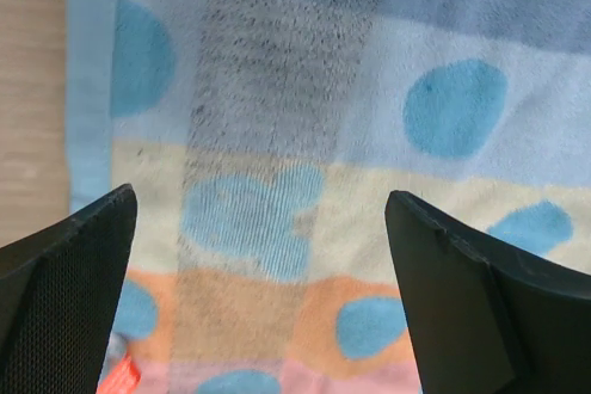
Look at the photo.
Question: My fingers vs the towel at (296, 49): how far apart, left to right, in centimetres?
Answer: Right by 1.1 centimetres

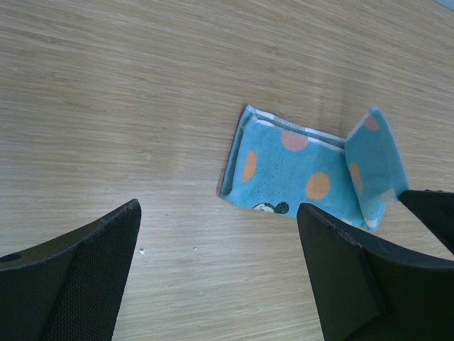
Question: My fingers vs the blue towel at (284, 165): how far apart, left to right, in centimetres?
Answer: Right by 8.5 centimetres

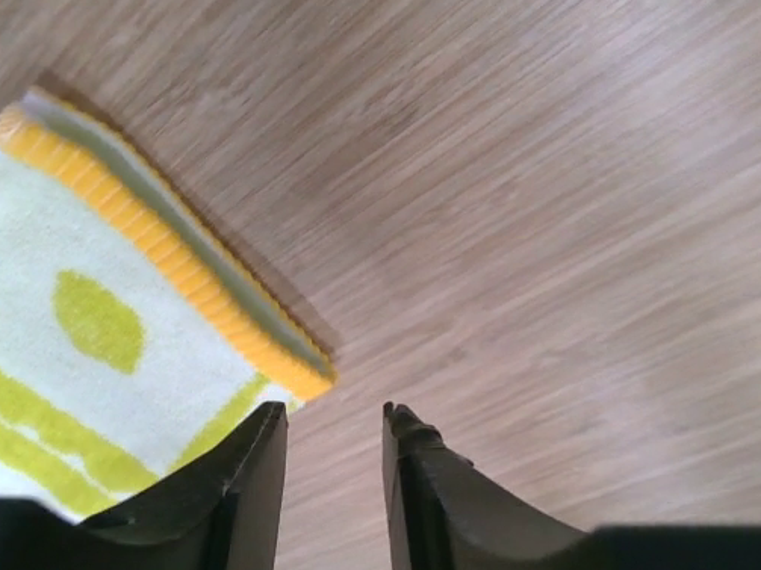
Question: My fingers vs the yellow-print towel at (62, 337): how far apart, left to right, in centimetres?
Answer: Left by 9.4 centimetres

